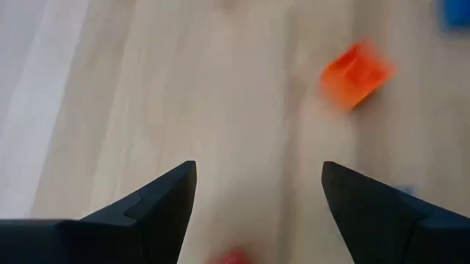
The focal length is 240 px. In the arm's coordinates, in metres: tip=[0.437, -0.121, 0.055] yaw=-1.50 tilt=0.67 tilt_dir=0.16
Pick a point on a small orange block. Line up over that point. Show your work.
Small orange block: at (356, 73)
Where the gripper would land: (257, 187)
Error right in the picture ≈ 0.066 m
Error up in the picture ≈ 0.069 m
Picture right, in the arm's axes = (cos(yaw), sin(yaw)) = (cos(-1.50), sin(-1.50)) = (0.071, -0.997)
Picture up, in the arm's axes = (-sin(yaw), cos(yaw)) = (0.997, 0.071)
Move = error right * picture right + error up * picture up = 0.066 * (0.071, -0.997) + 0.069 * (0.997, 0.071) = (0.073, -0.061) m
New position = tip + move = (0.437, -0.121) + (0.073, -0.061) = (0.510, -0.182) m
Length of the move = sqrt(0.073^2 + (-0.061)^2) = 0.095 m
Already lined up (within 0.02 m)? 0.095 >= 0.02, so no
